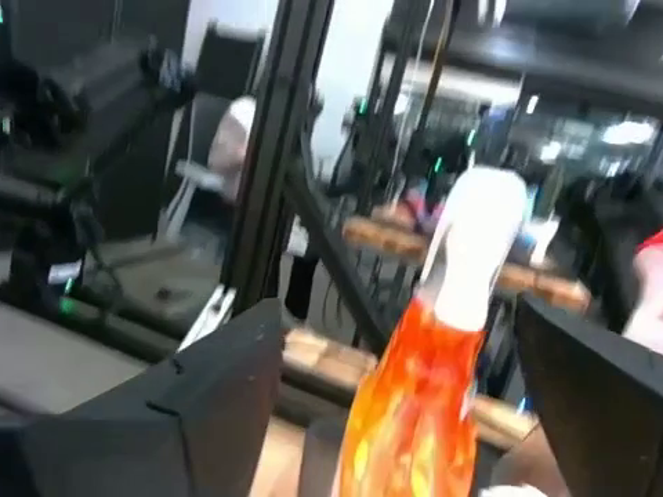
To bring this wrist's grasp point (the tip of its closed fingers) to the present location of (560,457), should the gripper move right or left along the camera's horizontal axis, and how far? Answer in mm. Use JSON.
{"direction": "right", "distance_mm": 26}

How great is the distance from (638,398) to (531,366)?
0.032 meters

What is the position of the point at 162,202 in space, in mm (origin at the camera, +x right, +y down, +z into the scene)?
(-1222, -338, 3353)

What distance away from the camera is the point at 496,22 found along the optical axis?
346.8cm

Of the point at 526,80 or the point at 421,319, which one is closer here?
the point at 421,319

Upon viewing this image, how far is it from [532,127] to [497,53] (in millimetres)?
667

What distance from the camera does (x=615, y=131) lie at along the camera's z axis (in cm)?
348.5

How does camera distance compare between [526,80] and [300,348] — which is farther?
[526,80]

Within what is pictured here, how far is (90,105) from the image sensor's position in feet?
1.596

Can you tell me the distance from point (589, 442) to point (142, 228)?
3480mm

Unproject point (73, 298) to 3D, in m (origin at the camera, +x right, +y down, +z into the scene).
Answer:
(-0.290, 0.057, 0.527)

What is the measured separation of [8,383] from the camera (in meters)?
0.401

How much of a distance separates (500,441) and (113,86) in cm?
58.5

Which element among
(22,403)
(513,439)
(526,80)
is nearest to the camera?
(22,403)

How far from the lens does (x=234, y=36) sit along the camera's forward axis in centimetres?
327.6

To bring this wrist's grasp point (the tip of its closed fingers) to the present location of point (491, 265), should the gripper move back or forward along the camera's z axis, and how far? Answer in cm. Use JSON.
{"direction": "forward", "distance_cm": 7.9}

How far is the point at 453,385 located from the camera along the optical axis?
0.198m

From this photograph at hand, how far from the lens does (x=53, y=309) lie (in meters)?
0.510

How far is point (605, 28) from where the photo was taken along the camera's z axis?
3343mm

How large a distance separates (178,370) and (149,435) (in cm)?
1.8

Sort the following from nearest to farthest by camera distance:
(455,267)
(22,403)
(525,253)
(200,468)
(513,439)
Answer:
(200,468) < (455,267) < (22,403) < (513,439) < (525,253)

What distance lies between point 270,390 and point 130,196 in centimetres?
329.5

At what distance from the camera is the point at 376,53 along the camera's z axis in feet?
10.215

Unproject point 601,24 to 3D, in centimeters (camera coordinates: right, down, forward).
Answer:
(213.0, -177.1, 334.3)

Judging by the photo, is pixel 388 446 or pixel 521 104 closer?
pixel 388 446

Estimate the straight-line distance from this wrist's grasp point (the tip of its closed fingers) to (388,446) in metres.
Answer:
0.108

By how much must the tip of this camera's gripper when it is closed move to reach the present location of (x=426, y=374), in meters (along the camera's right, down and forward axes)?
(0.024, 0.039, 0.091)
